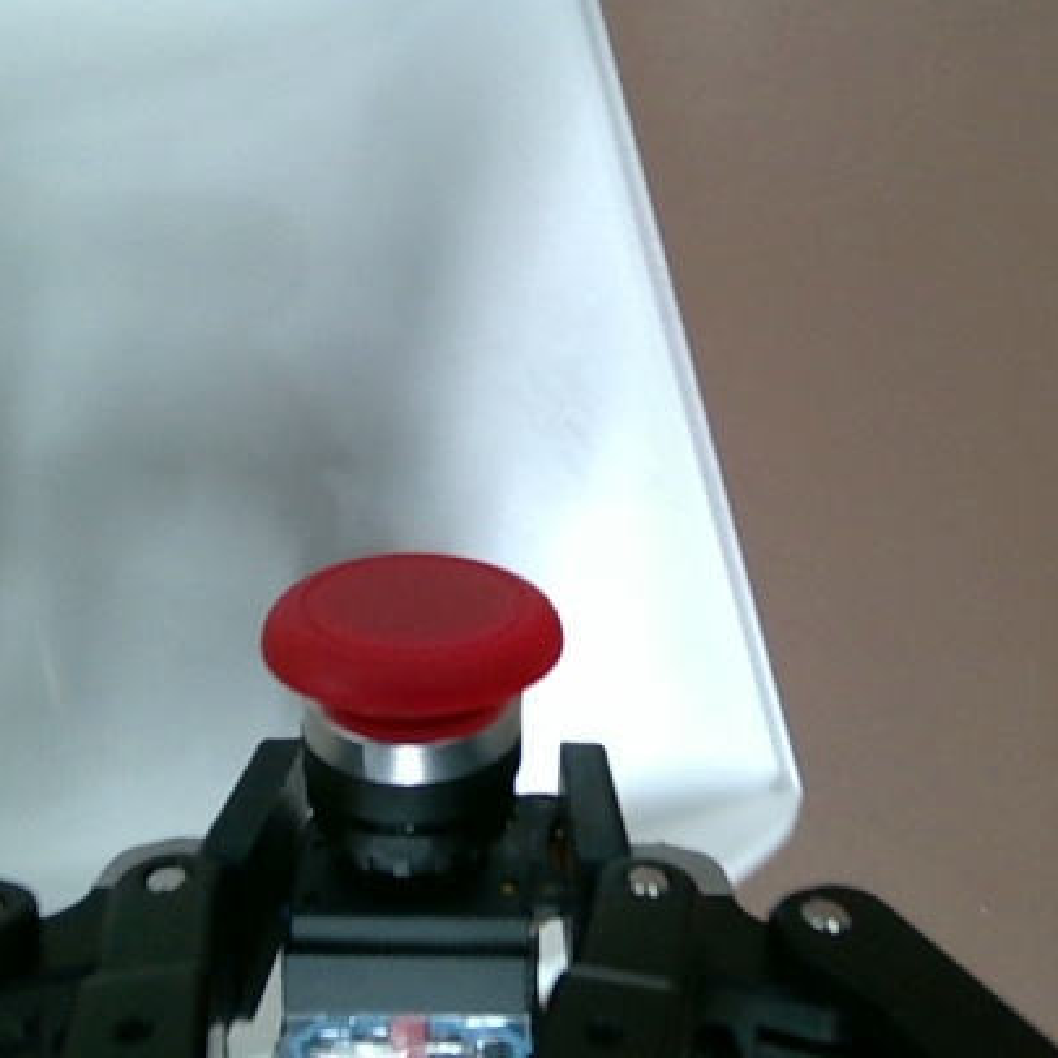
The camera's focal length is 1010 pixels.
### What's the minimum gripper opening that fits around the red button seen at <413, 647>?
3.8 cm

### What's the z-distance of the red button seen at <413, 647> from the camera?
12.6 cm

